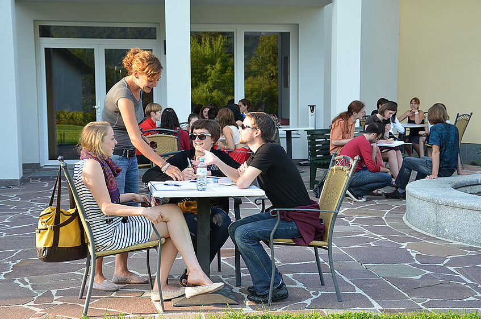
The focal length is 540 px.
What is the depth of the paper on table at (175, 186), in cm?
385.7
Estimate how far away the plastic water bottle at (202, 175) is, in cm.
363.7
